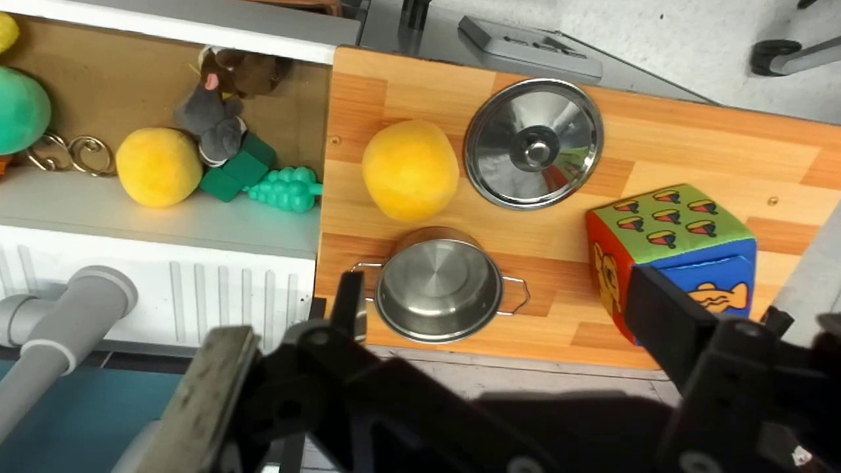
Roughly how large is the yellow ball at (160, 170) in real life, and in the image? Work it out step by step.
Real size ≈ 6.6 cm
Opposite edges: (147, 127), (172, 206)
Size in pixels = √((172 - 147)² + (206 - 127)²) = 83 px
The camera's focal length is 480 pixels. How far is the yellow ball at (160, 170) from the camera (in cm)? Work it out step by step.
Distance = focal length × real size / size in pixels = 480 × 6.6 / 83 = 38.2 cm
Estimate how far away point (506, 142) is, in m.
0.332
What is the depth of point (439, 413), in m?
0.078
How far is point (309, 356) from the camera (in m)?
0.101
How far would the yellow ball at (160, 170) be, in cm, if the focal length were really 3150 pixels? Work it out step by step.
Distance = focal length × real size / size in pixels = 3150 × 6.6 / 83 = 250.5 cm
